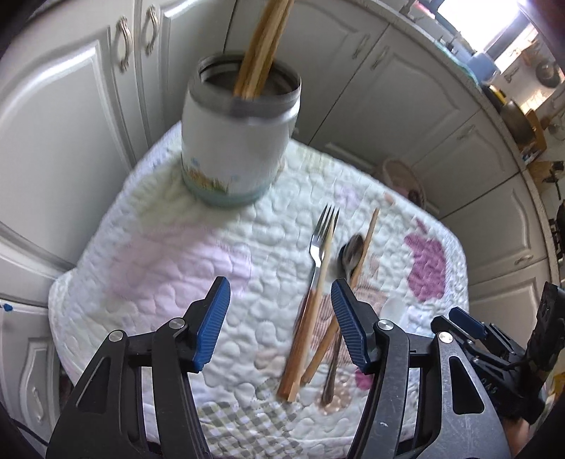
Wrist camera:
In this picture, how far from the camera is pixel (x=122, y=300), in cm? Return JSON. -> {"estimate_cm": 15}
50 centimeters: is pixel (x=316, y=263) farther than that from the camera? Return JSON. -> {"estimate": false}
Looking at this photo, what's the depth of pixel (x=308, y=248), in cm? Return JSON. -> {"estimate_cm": 23}
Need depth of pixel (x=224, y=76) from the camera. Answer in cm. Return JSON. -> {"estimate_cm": 15}
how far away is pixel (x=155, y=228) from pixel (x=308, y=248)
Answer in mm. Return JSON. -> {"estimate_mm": 160}
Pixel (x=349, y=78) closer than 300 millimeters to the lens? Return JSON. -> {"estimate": false}
